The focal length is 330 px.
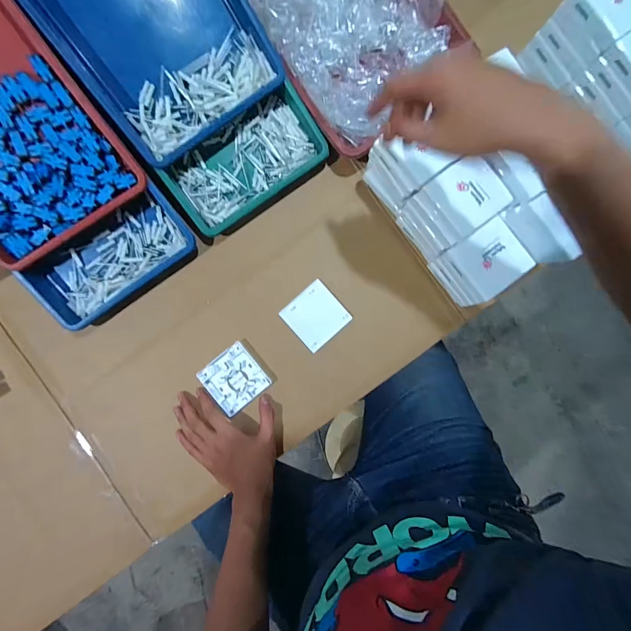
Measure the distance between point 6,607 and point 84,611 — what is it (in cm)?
75.4

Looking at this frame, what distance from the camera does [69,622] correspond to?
3.906ft

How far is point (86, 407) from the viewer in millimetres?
529

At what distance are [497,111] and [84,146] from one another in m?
0.508

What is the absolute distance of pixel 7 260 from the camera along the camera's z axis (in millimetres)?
472

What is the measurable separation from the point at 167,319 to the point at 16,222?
236 millimetres

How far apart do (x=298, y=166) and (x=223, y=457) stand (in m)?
0.466

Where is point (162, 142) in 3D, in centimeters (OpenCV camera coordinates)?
(-22.3, -25.1, 48.3)

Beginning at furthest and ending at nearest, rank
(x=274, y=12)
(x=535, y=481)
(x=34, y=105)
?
1. (x=535, y=481)
2. (x=274, y=12)
3. (x=34, y=105)

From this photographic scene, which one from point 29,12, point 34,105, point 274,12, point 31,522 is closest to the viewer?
point 29,12

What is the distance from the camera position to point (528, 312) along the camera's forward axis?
129.0cm

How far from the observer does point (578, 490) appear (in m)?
1.279

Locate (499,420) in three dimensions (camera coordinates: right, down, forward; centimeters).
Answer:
(75.4, 43.1, 136.2)

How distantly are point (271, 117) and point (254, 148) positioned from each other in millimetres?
54

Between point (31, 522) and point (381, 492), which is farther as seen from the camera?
point (31, 522)

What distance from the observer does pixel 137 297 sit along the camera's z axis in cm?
54.9

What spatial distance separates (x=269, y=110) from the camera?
51.7cm

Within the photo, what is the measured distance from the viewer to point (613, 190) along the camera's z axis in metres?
0.247

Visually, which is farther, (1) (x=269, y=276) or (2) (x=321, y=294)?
(1) (x=269, y=276)

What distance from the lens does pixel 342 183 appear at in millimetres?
553

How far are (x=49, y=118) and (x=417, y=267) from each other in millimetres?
570

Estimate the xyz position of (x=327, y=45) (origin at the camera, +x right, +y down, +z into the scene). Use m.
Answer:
(0.019, -0.423, 0.521)

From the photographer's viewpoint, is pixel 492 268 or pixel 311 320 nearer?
pixel 492 268
